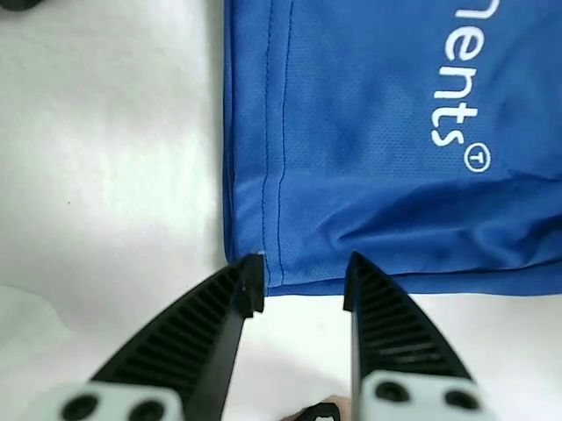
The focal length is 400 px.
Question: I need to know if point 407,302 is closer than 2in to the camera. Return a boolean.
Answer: False

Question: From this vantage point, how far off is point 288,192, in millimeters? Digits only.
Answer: 175

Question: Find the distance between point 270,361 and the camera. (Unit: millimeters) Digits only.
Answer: 235

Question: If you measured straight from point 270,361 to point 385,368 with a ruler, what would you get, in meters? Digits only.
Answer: 0.165

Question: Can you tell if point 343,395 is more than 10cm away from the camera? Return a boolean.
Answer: True

